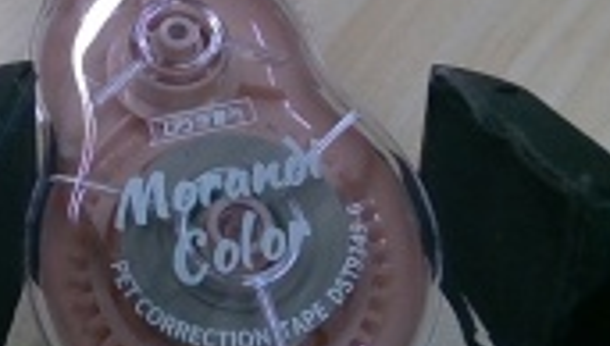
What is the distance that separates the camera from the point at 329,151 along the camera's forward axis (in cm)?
8.7

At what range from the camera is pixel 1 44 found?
0.438ft

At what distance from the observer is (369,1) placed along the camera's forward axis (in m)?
0.154

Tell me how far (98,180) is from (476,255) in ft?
0.142

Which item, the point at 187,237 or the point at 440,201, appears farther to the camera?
the point at 440,201

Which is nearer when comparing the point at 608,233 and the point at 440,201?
the point at 608,233

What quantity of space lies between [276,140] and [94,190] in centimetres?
2.0

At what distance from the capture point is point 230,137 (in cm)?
8.3

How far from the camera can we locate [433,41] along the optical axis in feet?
0.500

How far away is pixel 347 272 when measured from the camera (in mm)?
82

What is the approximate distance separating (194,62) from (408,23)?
7.5 cm

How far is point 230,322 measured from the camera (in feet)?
0.259

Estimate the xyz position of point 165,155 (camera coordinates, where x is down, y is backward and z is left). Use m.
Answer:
(-0.002, -0.081, 0.015)

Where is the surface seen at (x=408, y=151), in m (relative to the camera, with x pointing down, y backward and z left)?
(-0.004, -0.133, -0.016)

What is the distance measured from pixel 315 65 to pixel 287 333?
1.23 inches

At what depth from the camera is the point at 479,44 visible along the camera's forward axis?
0.154m

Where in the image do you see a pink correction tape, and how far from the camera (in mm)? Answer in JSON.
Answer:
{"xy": [219, 247], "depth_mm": 79}

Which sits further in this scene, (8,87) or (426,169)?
(426,169)
